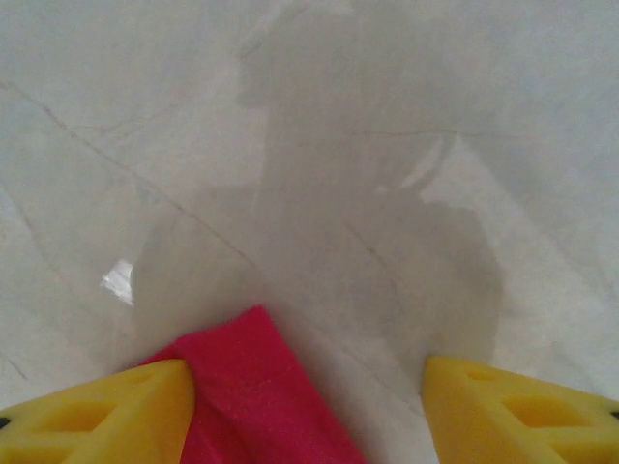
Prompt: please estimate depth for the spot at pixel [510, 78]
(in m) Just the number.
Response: 0.067

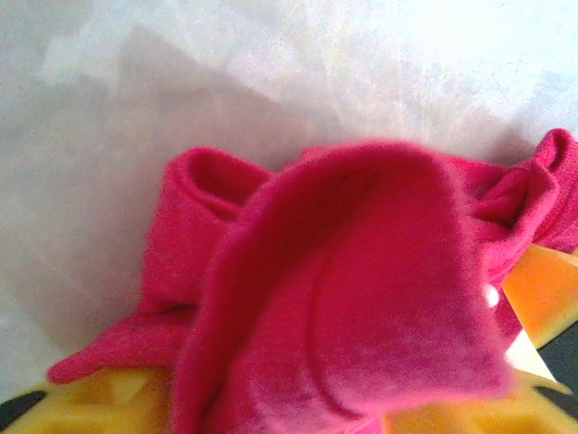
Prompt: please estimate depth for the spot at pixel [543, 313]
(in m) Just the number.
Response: 0.127

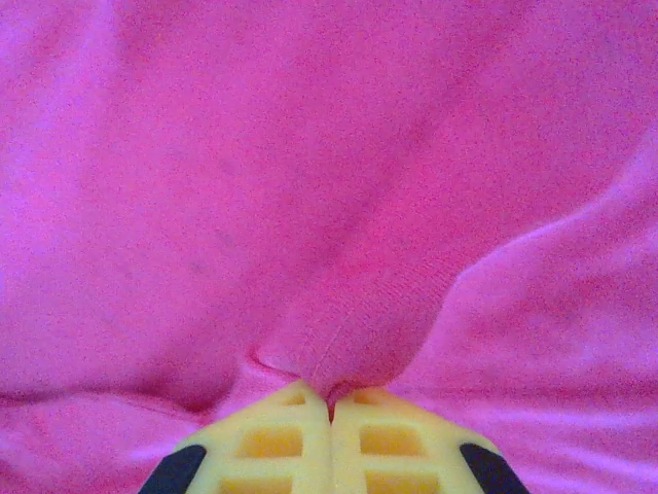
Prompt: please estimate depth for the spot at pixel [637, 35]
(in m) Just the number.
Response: 0.108

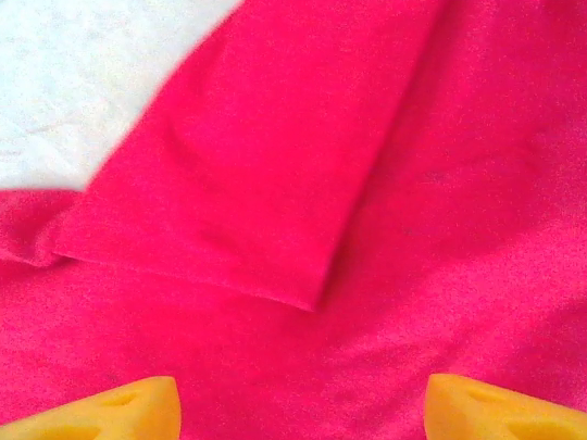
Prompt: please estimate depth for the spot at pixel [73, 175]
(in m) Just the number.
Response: 0.176

